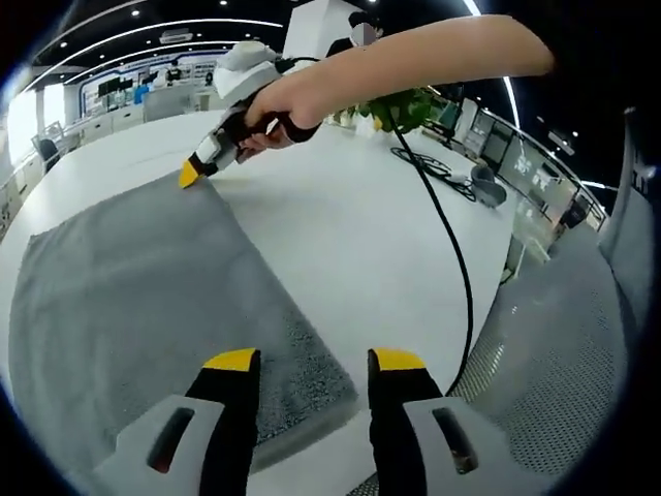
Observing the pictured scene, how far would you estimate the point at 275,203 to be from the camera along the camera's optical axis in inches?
10.50

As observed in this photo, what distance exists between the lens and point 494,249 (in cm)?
32.0

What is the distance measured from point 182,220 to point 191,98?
2.58m

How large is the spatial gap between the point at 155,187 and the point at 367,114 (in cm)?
61.6

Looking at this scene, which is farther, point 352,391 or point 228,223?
point 228,223

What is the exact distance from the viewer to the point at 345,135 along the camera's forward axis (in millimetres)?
650

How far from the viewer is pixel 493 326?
0.611 ft

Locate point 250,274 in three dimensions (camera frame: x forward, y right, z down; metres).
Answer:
(0.176, -0.060, 0.019)

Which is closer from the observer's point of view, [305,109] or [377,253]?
[305,109]

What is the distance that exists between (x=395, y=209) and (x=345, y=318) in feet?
0.71

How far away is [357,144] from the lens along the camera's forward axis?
23.16 inches

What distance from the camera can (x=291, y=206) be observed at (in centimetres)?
26.9

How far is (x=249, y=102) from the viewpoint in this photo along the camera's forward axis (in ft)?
0.60

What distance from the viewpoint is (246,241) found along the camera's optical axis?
0.664ft

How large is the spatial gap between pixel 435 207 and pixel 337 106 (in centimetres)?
29.7

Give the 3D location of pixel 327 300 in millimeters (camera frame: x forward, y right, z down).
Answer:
(178, 5, 40)

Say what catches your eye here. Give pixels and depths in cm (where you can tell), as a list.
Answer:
- black cable [465, 278]
- white table [351, 227]: 26.0 cm
- green plant [408, 102]: 53.1 cm
- grey towel [124, 278]

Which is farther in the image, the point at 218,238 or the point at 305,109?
the point at 218,238
